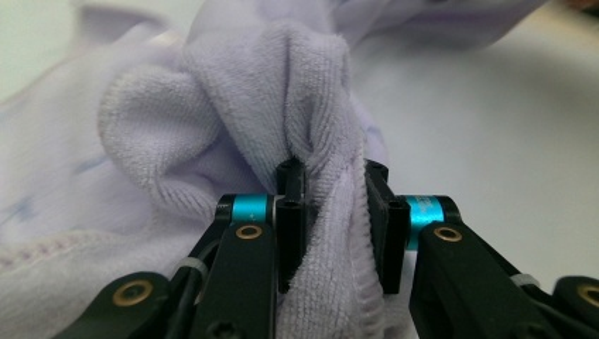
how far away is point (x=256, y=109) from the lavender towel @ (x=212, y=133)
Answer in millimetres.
22
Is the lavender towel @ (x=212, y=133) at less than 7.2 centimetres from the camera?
no
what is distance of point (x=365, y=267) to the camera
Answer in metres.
0.085
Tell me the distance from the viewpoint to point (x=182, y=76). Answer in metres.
0.101
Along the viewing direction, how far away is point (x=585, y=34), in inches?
11.5
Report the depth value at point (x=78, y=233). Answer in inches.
4.3
